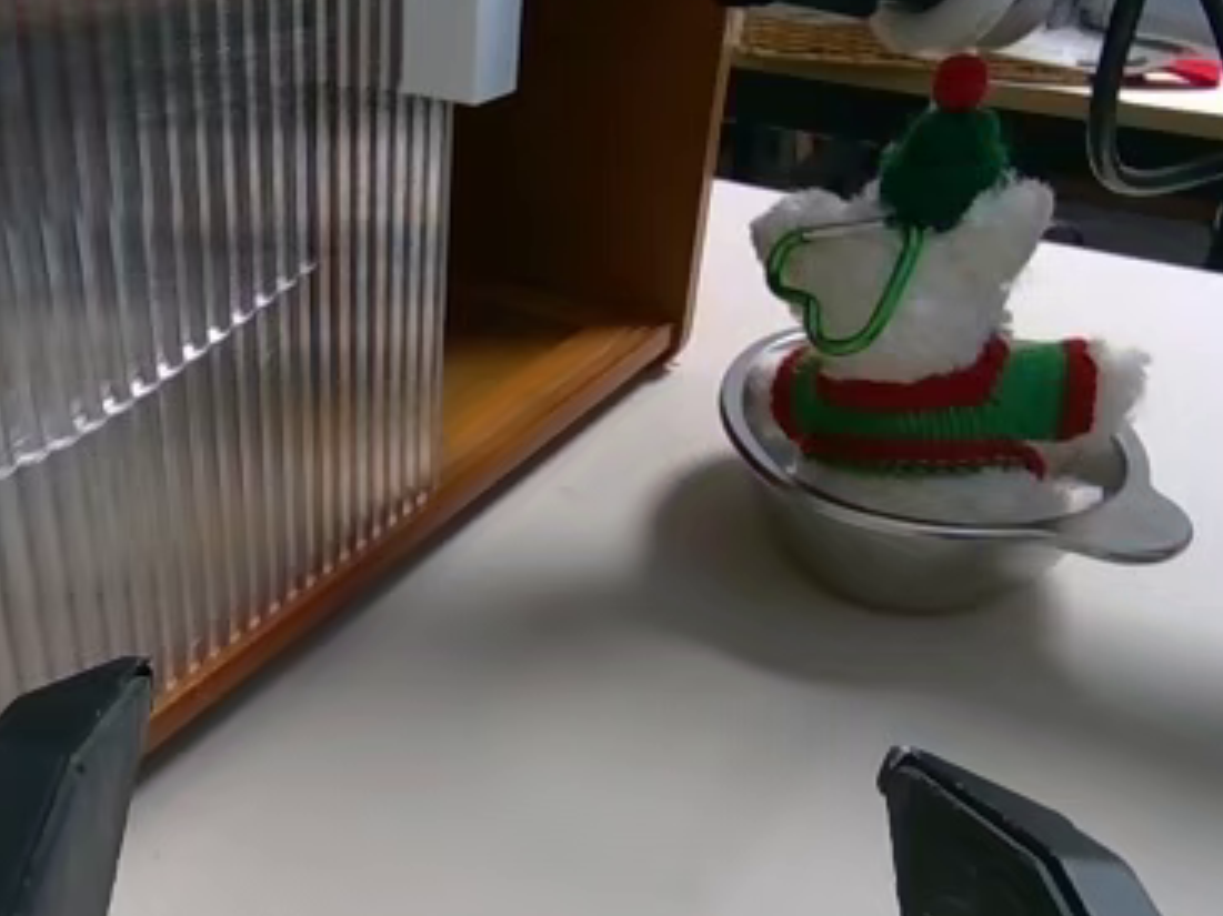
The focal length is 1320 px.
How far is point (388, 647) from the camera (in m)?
0.36
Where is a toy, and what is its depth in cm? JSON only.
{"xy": [921, 414], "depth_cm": 37.2}
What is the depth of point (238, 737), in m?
0.33
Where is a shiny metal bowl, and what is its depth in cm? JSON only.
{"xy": [884, 561], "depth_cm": 36.2}
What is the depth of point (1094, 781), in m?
0.33
